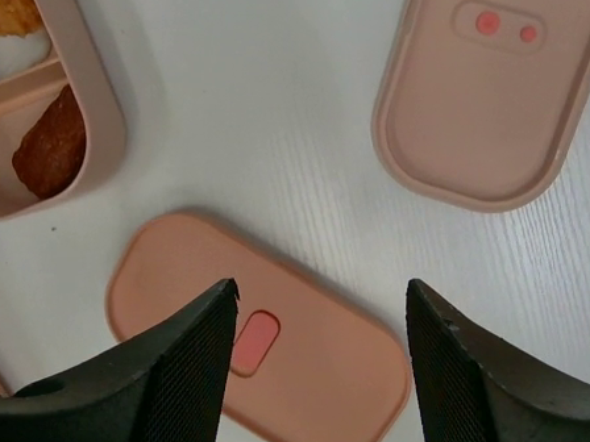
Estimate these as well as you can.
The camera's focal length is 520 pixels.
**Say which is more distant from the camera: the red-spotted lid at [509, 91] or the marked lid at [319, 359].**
marked lid

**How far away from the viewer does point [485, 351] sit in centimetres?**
9.0

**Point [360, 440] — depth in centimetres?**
31.0

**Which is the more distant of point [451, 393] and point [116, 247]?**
point [116, 247]

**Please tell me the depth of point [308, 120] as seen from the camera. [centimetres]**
28.8

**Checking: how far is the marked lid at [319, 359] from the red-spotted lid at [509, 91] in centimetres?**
18.4

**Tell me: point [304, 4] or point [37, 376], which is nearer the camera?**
point [304, 4]

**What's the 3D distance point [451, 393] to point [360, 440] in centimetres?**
23.9

